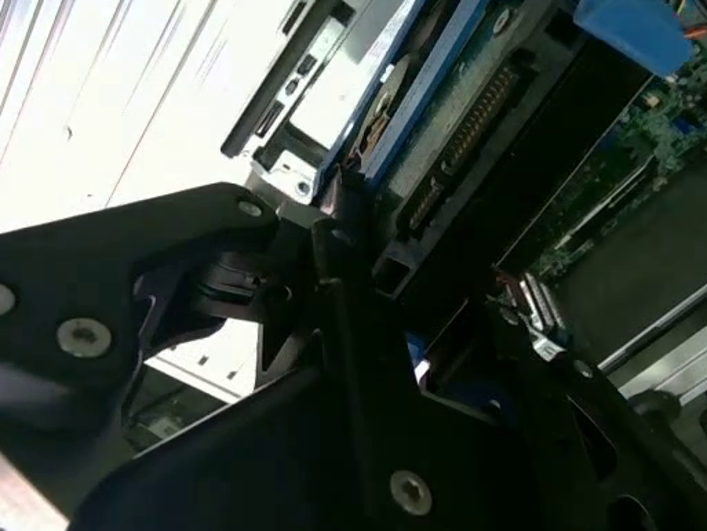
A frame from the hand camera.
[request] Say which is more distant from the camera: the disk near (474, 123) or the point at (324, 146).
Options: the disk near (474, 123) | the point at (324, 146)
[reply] the point at (324, 146)
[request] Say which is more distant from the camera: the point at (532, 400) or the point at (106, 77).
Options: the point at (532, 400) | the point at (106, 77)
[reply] the point at (106, 77)
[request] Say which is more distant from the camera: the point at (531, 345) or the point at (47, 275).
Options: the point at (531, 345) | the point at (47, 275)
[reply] the point at (531, 345)
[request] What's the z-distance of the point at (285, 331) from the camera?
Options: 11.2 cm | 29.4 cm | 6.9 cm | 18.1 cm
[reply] 11.2 cm
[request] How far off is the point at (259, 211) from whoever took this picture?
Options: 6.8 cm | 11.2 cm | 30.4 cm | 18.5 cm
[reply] 11.2 cm
